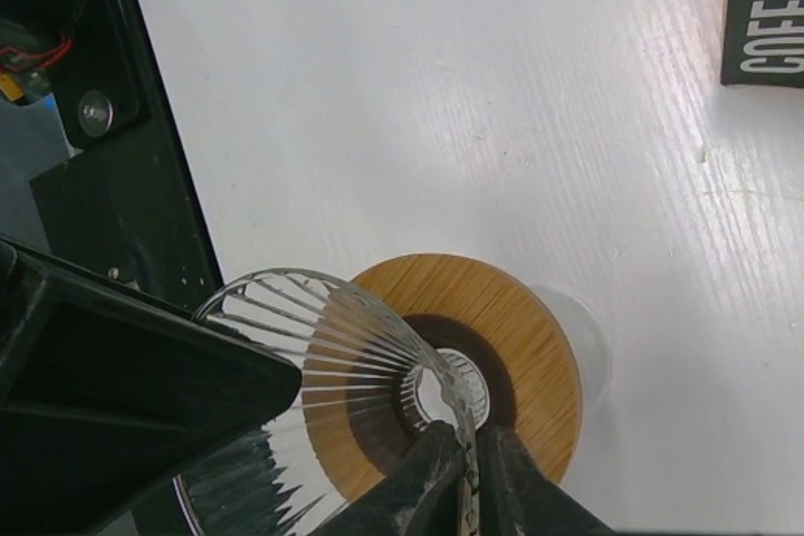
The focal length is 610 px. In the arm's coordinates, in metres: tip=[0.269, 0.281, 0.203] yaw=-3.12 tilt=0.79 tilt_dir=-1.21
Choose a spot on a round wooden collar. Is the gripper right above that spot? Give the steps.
Round wooden collar: at (463, 305)
Spot straight below the gripper: (517, 396)
Gap right in the image ≈ -0.017 m
Gap up in the image ≈ 0.028 m
Image right, in the arm's axes = (cos(yaw), sin(yaw)) = (cos(-3.12), sin(-3.12)) = (-1.000, -0.022)
Image up, in the arm's axes = (-sin(yaw), cos(yaw)) = (0.022, -1.000)
Move = gap right × image right + gap up × image up = -0.017 × (-1.000, -0.022) + 0.028 × (0.022, -1.000) = (0.018, -0.028) m
New position = tip + move = (0.269, 0.281) + (0.018, -0.028) = (0.287, 0.253) m
Length of the move = √(0.018² + (-0.028)²) = 0.033 m
Lined up (within 0.02 m)? 0.033 ≥ 0.02, so no
